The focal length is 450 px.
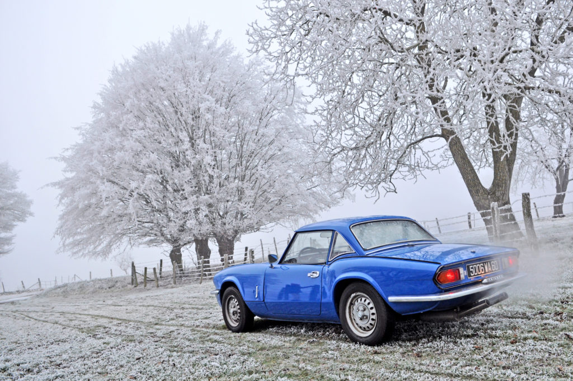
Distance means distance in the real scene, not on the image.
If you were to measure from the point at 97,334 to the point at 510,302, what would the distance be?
6957 mm

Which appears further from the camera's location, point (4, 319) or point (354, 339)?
point (4, 319)

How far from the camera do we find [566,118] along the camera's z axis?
33.4ft

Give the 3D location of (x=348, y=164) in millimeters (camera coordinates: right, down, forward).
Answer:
(1810, -755, 13008)

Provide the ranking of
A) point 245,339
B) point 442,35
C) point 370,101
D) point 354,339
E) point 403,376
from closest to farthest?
point 403,376, point 354,339, point 245,339, point 442,35, point 370,101

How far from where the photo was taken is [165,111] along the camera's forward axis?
66.8ft

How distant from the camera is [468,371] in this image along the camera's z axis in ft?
12.2

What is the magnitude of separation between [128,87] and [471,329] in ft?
63.9

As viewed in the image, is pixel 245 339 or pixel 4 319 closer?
pixel 245 339

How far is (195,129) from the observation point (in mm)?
19797

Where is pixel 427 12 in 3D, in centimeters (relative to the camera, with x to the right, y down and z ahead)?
(338, -424, 1071)

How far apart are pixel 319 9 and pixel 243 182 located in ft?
32.1

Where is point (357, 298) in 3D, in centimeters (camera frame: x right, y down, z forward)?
(78, 119, 494)

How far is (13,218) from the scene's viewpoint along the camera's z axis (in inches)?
1645

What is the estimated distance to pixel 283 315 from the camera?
19.5 feet

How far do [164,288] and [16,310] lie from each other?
5.92m

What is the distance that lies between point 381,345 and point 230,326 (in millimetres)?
2747

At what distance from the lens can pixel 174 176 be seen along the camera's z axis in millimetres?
19328

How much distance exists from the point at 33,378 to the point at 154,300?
9.41 m

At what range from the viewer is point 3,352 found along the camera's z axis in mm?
7398

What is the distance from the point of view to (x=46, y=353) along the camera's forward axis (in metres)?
6.75

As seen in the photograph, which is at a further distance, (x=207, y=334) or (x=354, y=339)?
(x=207, y=334)

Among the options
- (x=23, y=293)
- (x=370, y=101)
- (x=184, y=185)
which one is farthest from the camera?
(x=23, y=293)
